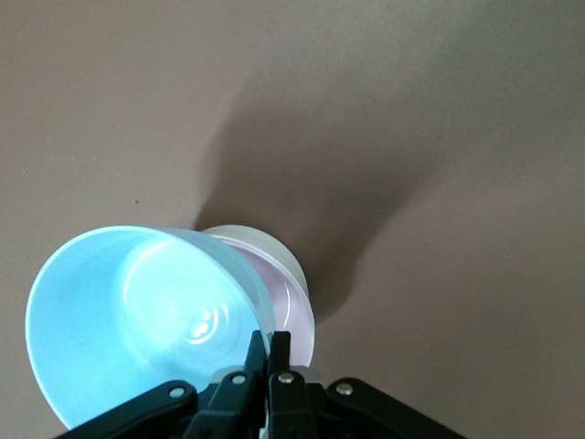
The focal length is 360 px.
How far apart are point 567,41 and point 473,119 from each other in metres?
0.053

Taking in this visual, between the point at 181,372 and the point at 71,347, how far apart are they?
0.059 m

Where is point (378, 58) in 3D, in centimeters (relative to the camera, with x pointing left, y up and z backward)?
(-4.6, 8.9, -19.3)

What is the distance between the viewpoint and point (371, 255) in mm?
234

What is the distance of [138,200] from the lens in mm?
250

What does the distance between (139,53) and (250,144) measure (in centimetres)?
8.7

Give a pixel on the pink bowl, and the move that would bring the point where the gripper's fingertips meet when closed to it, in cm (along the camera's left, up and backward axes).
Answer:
[294, 312], offset (-1.1, 0.1, -6.5)

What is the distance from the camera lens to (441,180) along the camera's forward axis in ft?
0.684

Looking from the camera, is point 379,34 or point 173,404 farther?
point 379,34

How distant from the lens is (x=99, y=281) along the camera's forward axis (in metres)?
0.180

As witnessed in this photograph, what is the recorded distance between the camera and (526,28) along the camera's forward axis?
6.92 inches

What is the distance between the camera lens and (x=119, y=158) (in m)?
0.242

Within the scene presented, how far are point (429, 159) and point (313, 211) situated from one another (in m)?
0.076

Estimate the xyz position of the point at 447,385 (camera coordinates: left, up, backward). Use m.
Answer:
(-0.111, -0.120, -0.255)

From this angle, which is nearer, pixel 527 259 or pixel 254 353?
pixel 254 353

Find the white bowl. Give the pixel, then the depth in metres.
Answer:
[251,238], 0.227 metres

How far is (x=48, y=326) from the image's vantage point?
0.161 meters

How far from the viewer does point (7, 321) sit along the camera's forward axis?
310 millimetres

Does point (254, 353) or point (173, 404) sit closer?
point (173, 404)
